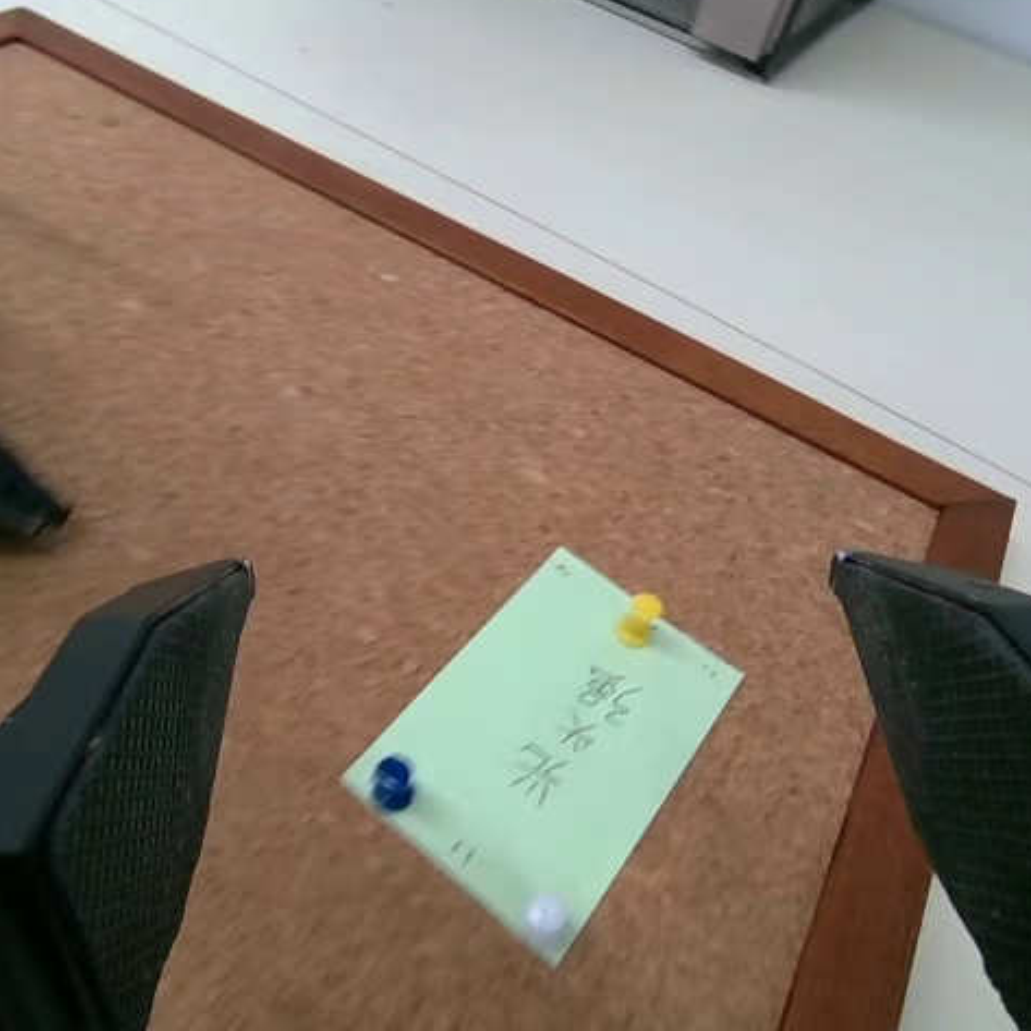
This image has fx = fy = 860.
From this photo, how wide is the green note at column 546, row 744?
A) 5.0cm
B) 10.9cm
A
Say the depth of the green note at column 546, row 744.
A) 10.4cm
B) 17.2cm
B
